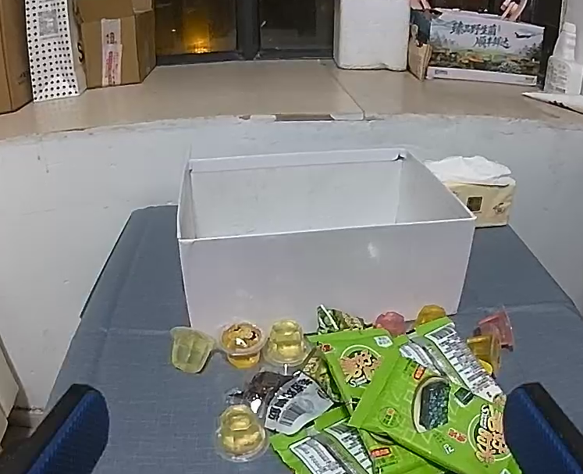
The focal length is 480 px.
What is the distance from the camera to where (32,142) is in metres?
0.701

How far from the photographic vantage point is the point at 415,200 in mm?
598

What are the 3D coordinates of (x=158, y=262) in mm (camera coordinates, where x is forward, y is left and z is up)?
(604, 171, -33)

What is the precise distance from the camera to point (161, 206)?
2.447ft

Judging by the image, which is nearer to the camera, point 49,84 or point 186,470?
point 186,470

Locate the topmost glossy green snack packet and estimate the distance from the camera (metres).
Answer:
(436, 415), 0.337 metres

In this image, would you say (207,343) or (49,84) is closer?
(207,343)

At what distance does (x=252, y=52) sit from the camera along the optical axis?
119.1cm

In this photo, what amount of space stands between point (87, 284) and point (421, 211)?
61.4cm

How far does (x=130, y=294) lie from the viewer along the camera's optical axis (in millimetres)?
542

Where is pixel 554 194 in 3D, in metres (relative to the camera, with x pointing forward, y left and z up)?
(0.837, -0.512, 0.085)

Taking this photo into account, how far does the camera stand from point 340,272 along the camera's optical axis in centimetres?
45.3

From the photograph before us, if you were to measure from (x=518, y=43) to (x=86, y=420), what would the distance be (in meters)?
1.167

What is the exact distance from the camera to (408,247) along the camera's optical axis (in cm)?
45.0

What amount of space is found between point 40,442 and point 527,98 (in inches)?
41.50

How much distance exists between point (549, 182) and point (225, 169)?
61.5 cm

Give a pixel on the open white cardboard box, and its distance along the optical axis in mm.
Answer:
(319, 254), 439 mm

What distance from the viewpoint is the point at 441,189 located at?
51.7 centimetres

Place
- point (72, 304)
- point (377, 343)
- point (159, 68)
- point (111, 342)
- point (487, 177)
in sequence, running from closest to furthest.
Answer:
point (377, 343) < point (111, 342) < point (487, 177) < point (72, 304) < point (159, 68)
